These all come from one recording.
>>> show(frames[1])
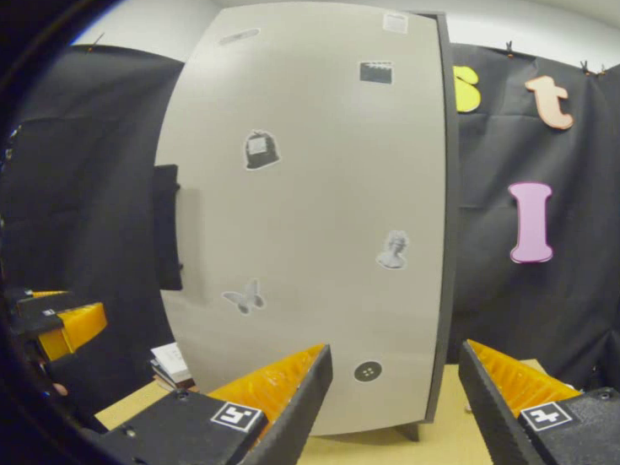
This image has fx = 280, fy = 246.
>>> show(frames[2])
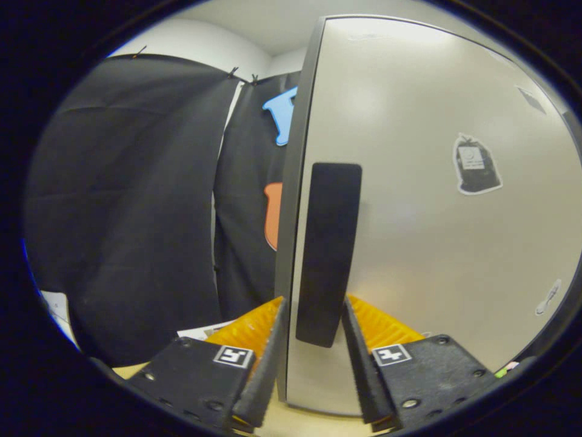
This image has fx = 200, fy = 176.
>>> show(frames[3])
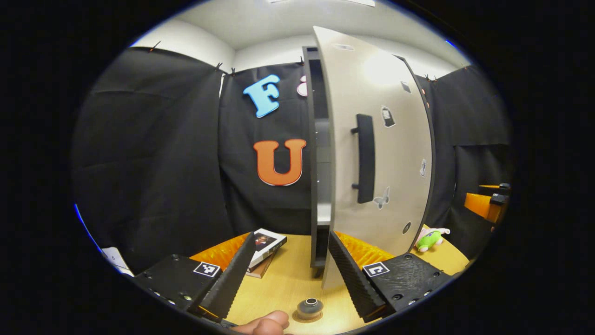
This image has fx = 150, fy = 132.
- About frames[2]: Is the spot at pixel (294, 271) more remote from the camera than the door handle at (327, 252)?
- Yes
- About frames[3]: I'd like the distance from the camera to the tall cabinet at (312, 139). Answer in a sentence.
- I'd say 34.7 centimetres.
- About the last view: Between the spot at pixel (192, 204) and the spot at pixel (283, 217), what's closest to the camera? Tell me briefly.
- Should be the spot at pixel (192, 204).
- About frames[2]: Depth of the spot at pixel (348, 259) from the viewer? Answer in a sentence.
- It's 10.4 centimetres away.
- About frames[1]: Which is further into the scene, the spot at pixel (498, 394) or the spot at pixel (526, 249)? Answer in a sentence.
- The spot at pixel (526, 249), it's more distant.
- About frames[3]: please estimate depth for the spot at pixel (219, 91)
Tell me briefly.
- Looks like 77.9 centimetres.
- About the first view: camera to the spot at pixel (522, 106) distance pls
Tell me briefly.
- Roughly 63.2 centimetres from the viewpoint.
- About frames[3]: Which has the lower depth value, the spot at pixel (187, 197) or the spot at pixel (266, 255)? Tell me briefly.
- Looks like the spot at pixel (266, 255).
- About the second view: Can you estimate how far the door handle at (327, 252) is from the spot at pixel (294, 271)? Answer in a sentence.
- They're about 4.9 centimetres apart.
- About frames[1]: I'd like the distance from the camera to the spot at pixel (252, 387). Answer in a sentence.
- It's 10.4 centimetres away.
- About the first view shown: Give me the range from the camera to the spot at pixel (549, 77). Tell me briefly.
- Around 56.1 centimetres.
